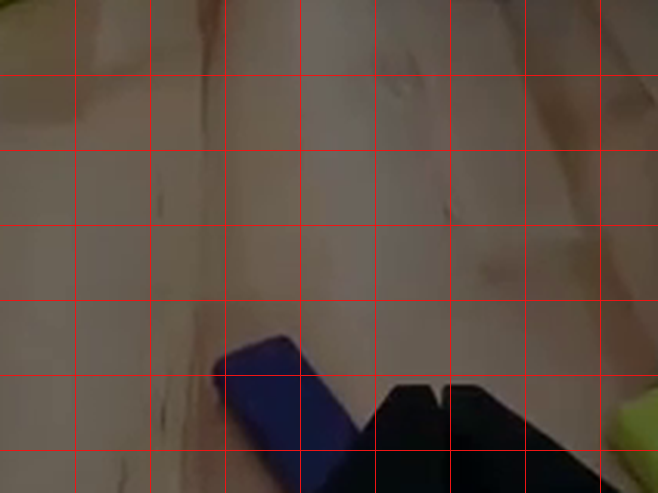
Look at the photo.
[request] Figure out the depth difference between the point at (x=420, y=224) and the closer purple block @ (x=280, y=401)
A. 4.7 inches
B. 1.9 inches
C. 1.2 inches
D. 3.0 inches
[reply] D
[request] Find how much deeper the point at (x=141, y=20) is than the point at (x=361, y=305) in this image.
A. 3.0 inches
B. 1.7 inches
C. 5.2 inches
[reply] C
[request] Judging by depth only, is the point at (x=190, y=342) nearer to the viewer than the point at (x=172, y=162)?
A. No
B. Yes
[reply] B
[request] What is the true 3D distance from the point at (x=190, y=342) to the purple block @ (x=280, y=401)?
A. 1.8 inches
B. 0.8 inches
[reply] A
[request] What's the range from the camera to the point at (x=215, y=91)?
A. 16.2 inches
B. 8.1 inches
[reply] A
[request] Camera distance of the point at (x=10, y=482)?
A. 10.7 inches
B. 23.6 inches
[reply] A
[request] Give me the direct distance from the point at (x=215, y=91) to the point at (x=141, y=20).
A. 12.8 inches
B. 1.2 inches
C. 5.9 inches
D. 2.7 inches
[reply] D
